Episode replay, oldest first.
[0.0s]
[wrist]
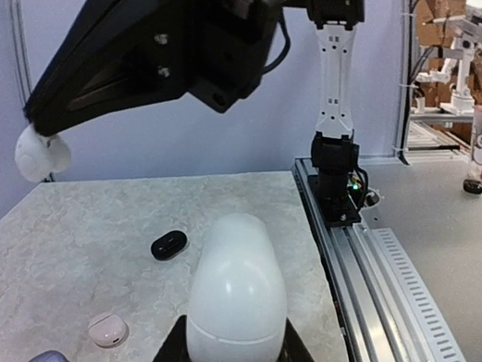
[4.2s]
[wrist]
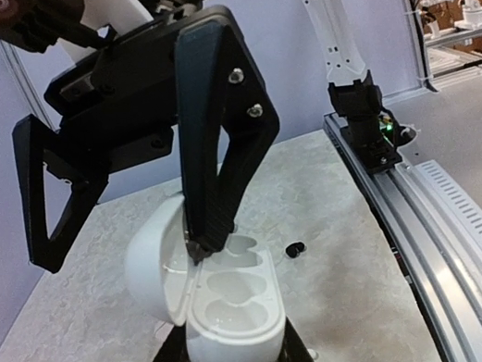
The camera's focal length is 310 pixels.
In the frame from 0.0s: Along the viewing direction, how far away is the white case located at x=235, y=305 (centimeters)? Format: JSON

{"result_cm": 6.4}

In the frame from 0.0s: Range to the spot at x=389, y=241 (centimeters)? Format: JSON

{"result_cm": 48.4}

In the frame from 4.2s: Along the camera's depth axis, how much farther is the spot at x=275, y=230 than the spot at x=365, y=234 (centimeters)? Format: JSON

{"result_cm": 7.9}

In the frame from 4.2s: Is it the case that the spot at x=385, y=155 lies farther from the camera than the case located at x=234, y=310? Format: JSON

{"result": true}

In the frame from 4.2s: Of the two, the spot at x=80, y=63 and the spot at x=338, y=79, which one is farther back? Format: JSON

{"result": "spot at x=338, y=79"}

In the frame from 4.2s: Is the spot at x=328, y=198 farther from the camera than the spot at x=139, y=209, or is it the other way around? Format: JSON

{"result": "spot at x=139, y=209"}

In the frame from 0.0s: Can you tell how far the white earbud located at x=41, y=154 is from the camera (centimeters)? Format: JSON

{"result_cm": 10.3}

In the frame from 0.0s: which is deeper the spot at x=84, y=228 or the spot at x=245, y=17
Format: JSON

{"result": "spot at x=84, y=228"}

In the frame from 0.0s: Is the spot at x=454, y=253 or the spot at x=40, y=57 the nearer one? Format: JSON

{"result": "spot at x=454, y=253"}

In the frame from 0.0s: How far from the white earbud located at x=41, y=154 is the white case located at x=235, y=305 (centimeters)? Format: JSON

{"result_cm": 9.1}

